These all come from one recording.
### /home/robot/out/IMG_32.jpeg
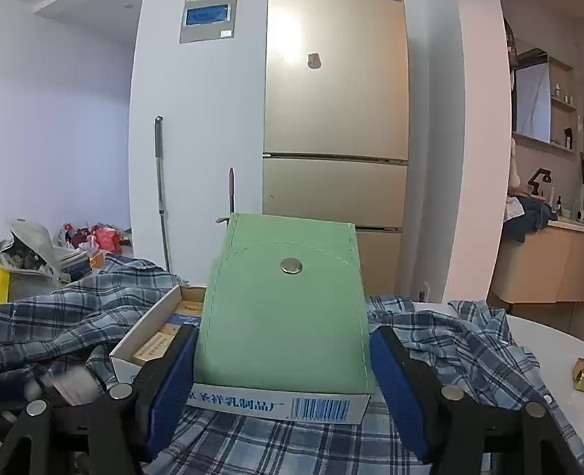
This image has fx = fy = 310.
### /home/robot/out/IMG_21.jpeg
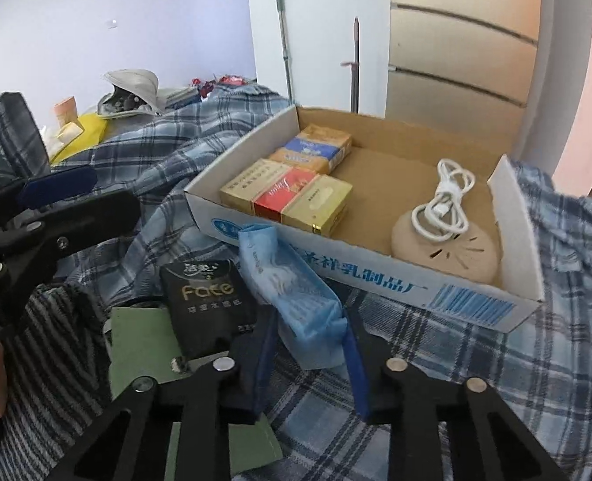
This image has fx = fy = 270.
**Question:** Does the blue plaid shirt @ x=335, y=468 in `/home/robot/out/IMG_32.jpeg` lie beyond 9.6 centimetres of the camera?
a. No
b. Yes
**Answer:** b. Yes

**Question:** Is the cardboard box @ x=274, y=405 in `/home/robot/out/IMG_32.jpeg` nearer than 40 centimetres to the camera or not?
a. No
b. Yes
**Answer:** b. Yes

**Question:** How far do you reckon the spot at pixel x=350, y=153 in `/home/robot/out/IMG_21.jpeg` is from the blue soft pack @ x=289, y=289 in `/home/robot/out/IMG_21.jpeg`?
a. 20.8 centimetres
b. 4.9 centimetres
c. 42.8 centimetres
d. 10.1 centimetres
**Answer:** a. 20.8 centimetres

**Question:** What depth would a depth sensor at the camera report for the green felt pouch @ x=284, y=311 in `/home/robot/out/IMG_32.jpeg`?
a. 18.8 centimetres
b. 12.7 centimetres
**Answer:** b. 12.7 centimetres

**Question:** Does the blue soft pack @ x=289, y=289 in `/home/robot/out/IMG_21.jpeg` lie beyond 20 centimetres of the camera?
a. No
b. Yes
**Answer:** a. No

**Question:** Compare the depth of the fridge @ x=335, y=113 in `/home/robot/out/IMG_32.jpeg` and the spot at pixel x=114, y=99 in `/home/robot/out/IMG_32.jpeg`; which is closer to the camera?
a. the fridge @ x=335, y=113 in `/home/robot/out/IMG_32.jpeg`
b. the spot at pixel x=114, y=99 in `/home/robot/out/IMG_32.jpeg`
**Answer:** a. the fridge @ x=335, y=113 in `/home/robot/out/IMG_32.jpeg`

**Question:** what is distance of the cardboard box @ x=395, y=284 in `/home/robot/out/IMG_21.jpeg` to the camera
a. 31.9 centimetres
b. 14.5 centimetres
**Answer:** b. 14.5 centimetres

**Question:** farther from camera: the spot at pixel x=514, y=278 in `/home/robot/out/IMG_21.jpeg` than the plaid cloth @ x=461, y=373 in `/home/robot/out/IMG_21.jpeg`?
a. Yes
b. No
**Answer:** a. Yes

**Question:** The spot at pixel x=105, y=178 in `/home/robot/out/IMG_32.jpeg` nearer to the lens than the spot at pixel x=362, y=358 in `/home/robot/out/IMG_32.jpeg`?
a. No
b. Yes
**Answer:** a. No

